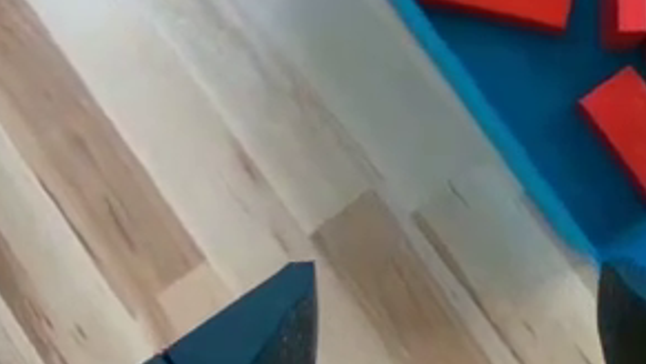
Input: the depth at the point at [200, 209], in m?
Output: About 0.348 metres
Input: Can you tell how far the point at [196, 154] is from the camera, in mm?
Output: About 352 millimetres
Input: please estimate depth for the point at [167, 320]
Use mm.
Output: About 344 millimetres
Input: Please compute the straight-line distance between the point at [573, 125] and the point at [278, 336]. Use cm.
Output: About 28.5 centimetres
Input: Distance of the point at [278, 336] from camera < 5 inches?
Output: Yes
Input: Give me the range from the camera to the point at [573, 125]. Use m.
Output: About 0.334 metres
